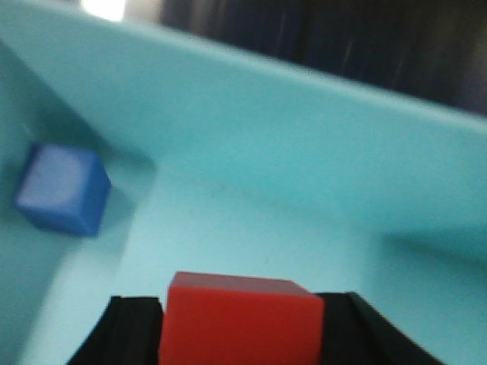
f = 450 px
Given the small blue cube at pixel 64,183 and the red cube at pixel 241,347, the farther one from the lens is the small blue cube.
The real-world width of the small blue cube at pixel 64,183 is close to 45mm.
